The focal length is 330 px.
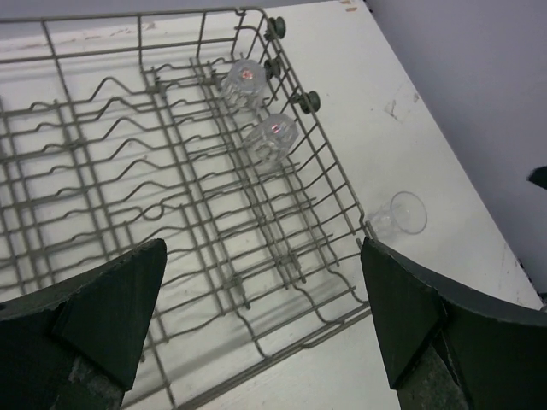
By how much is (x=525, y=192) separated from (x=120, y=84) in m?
0.707

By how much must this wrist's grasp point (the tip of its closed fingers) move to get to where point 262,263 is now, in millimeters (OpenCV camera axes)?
(-13, 48, 284)

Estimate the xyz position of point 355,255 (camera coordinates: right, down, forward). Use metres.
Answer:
(0.116, 0.072, 0.500)

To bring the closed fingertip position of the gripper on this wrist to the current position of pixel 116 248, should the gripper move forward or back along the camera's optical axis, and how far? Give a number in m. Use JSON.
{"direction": "forward", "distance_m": 0.241}

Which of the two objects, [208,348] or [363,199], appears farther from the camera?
[363,199]

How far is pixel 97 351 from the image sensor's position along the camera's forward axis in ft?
0.310

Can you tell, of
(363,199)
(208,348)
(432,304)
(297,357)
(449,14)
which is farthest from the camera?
(449,14)

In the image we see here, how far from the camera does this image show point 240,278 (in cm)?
42.2

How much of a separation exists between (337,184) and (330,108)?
140 millimetres

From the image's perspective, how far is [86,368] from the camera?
0.296ft

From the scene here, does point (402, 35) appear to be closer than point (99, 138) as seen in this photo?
No

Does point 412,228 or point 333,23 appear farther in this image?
point 333,23

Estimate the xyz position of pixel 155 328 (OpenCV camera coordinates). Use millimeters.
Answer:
(-140, 138, 379)

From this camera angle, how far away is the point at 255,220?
0.459 m

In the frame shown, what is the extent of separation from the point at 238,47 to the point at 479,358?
0.571 meters

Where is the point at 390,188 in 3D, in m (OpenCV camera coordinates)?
(0.189, -0.033, 0.565)

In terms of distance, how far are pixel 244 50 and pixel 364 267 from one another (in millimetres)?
500

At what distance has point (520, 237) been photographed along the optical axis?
0.647m

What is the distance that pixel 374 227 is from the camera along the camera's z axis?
0.525 meters

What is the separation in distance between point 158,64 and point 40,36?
0.147 metres

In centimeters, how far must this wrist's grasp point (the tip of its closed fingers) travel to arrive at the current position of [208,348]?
29.2

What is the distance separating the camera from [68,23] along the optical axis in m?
0.454

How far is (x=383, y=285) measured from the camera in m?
0.119

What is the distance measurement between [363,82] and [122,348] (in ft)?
2.039

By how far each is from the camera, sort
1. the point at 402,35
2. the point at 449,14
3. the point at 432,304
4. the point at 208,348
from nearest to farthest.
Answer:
the point at 432,304 < the point at 208,348 < the point at 449,14 < the point at 402,35

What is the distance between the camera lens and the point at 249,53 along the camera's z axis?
20.76 inches

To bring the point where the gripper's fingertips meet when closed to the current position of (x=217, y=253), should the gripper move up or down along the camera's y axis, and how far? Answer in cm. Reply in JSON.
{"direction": "down", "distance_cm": 3.4}
